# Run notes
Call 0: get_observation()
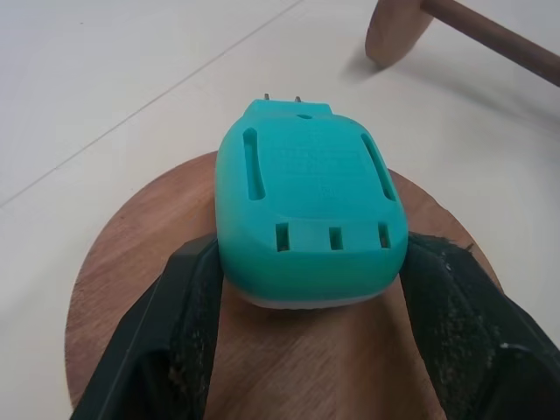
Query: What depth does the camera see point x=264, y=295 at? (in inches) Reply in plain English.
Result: About 3 inches from the camera.
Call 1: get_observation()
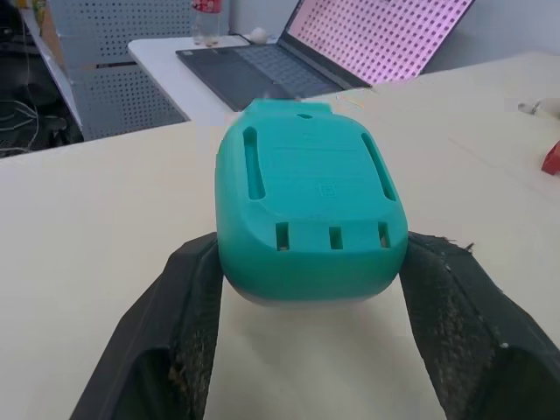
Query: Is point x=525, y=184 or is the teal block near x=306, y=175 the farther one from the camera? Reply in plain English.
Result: The farther one is point x=525, y=184.
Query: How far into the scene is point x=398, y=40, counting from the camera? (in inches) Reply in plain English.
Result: Maybe 26 inches.
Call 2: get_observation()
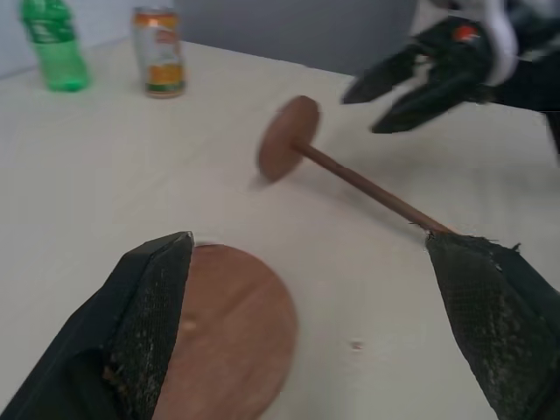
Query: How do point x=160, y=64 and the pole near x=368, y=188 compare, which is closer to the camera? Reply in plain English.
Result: That would be the pole near x=368, y=188.
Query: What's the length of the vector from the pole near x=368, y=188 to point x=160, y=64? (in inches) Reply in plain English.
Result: Looks like 14 inches.
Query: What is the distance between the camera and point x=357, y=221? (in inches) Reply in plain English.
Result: Approximately 12 inches.
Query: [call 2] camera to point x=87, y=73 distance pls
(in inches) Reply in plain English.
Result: Maybe 21 inches.
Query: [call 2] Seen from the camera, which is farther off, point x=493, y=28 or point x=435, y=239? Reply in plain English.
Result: Point x=493, y=28, I'd say.
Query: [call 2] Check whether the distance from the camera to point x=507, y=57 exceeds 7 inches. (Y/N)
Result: Y
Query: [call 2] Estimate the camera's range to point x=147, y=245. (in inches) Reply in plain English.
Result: Roughly 3 inches from the viewpoint.
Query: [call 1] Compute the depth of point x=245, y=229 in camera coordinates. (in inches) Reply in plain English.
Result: 3 inches.
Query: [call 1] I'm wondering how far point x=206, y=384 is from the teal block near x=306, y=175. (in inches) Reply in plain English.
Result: Looks like 2 inches.
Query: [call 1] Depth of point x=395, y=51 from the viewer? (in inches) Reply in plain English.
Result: Roughly 26 inches.
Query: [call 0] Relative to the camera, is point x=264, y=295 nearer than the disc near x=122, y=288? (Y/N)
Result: Y
